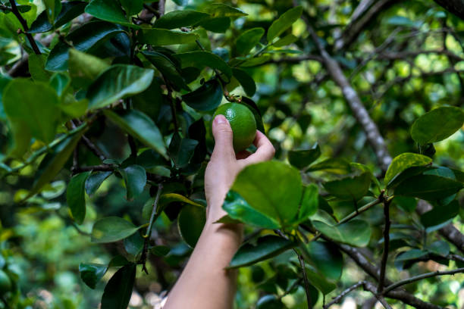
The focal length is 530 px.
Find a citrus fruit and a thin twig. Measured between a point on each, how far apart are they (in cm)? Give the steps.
Citrus fruit: at (239, 123), depth ≈ 61.2 cm
Thin twig: at (385, 246), depth ≈ 58.4 cm
Offset in the image plane ≈ 21.3 cm
Depth offset = 61.2 − 58.4 = 2.8 cm
Straight-line distance = √(offset in the image plane² + depth offset²) = √(21.3² + 2.8²) = 21.5 cm
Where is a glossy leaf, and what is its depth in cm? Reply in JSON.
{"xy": [80, 42], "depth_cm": 57.1}
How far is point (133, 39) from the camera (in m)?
0.58
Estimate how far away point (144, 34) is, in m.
0.57
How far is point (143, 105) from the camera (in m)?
0.62
